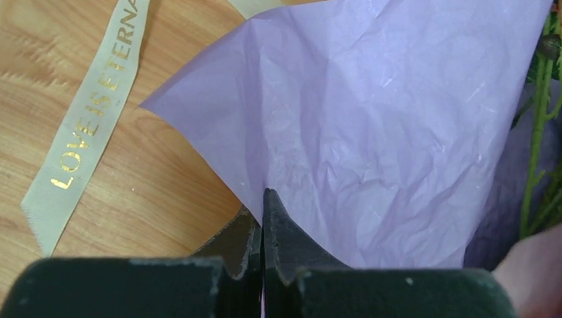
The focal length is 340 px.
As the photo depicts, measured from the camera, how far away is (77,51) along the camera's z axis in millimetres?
184

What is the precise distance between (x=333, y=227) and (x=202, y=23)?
0.473 feet

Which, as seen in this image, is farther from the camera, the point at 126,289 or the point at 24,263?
the point at 24,263

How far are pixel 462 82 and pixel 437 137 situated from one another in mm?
32

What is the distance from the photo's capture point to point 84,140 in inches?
7.18

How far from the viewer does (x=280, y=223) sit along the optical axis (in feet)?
0.337

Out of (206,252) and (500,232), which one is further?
(500,232)

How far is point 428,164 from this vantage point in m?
0.189

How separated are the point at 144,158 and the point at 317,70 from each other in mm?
111

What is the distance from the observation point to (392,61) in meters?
0.180

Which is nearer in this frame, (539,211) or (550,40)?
(550,40)

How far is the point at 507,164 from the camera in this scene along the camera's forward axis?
0.953ft

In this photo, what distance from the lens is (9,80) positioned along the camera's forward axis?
0.568ft

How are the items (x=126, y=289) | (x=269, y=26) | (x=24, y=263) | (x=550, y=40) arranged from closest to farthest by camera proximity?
(x=126, y=289), (x=269, y=26), (x=24, y=263), (x=550, y=40)

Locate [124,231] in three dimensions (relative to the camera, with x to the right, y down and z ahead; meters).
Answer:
(-0.091, 0.042, 0.194)

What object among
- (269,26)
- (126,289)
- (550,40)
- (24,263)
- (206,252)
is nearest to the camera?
(126,289)

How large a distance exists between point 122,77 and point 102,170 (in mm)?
55

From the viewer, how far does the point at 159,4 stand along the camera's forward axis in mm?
199

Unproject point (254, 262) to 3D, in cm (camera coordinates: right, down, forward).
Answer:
(-0.6, 2.3, 7.4)

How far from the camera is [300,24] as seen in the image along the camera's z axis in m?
0.165

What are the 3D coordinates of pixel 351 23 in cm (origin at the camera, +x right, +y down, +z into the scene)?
(3.6, -7.0, 17.5)

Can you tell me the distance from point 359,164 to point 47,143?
0.556ft

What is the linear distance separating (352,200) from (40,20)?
195mm
